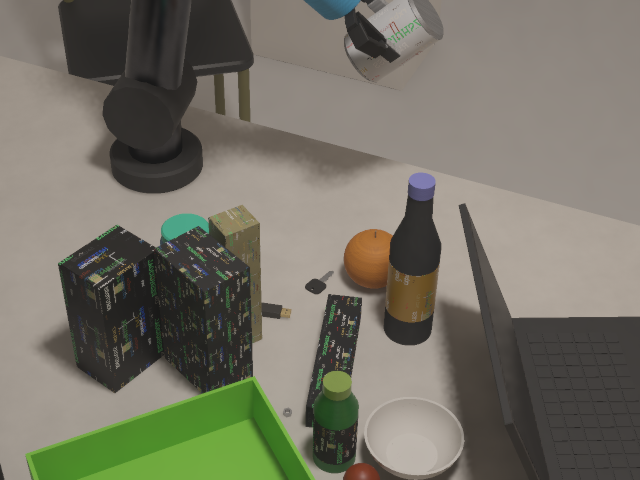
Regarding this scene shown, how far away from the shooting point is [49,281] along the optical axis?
1.416 meters

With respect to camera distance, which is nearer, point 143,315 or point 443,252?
point 143,315

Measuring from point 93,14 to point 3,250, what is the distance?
4.695 feet

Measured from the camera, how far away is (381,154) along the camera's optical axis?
3106mm

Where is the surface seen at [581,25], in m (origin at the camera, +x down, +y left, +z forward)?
(-0.727, -0.886, 3.698)

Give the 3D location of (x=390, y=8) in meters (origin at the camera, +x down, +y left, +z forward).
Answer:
(-0.288, -0.088, 1.359)

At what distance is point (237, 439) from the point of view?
48.00 inches

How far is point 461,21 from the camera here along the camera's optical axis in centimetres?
370.4

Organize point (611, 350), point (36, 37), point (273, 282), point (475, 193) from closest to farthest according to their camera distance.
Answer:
point (611, 350)
point (273, 282)
point (475, 193)
point (36, 37)

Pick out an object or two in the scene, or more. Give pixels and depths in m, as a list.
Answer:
- bottle [335, 424]: 1.137 m
- box [335, 344]: 1.289 m

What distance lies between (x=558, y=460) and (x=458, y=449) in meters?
0.113

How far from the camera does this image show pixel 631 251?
4.867ft

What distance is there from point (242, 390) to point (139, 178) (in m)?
0.453

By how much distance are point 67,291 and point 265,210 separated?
1.293 ft

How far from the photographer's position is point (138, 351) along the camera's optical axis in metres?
1.272

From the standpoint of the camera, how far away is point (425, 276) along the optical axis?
1268 mm

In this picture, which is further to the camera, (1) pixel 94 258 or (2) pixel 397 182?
(2) pixel 397 182

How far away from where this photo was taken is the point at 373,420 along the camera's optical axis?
47.59 inches
